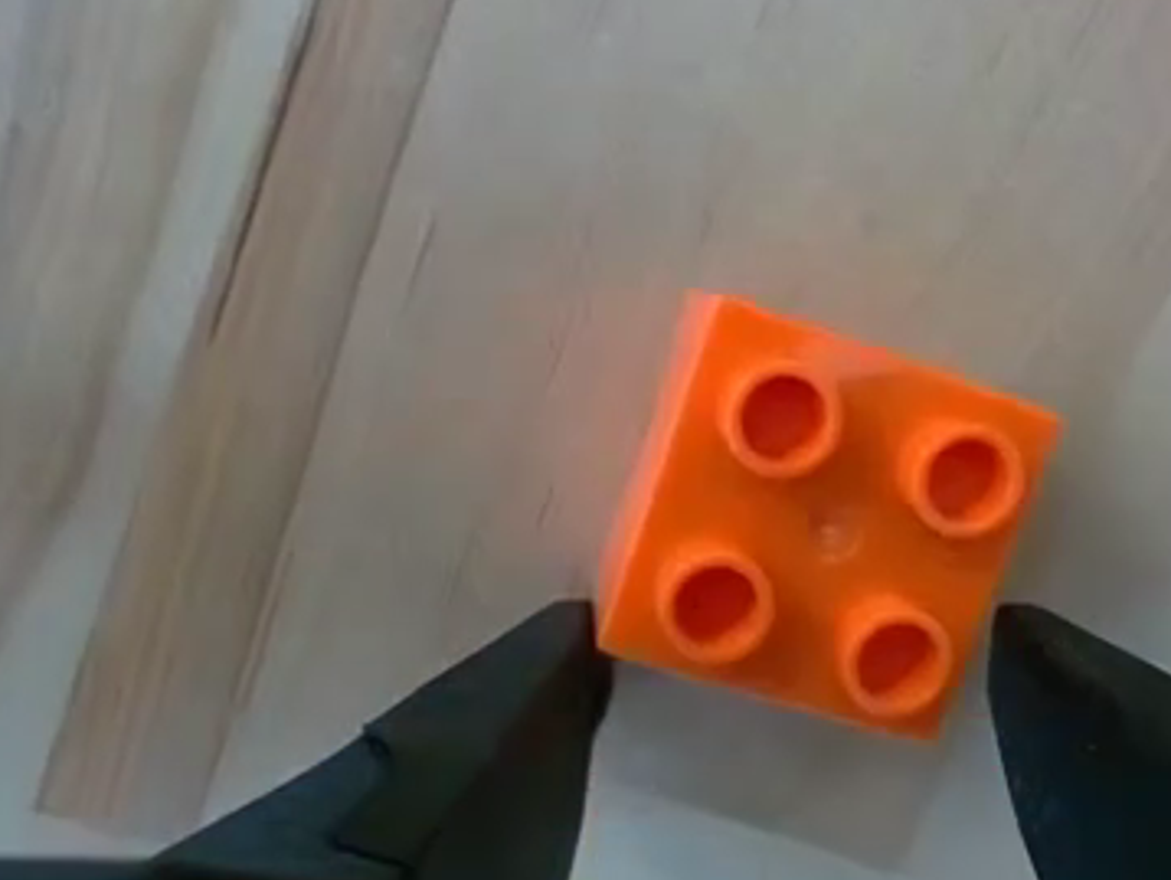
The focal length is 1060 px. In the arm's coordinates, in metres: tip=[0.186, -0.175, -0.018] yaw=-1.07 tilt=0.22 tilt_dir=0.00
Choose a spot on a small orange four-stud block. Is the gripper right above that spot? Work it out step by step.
Small orange four-stud block: pixel (832, 515)
Where the gripper would land: (808, 659)
Error right in the image ≈ 0.000 m
Error up in the image ≈ 0.018 m
Image right, in the arm's axes = (cos(yaw), sin(yaw)) = (cos(-1.07), sin(-1.07)) = (0.480, -0.877)
Image up, in the arm's axes = (-sin(yaw), cos(yaw)) = (0.877, 0.480)
Move = error right × image right + error up × image up = 0.000 × (0.480, -0.877) + 0.018 × (0.877, 0.480) = (0.016, 0.009) m
Target = tip + move = (0.186, -0.175) + (0.016, 0.009) = (0.202, -0.166) m
Length of the move = √(0.016² + 0.009²) = 0.018 m
Lined up (within 0.02 m)? 0.018 < 0.02, so yes
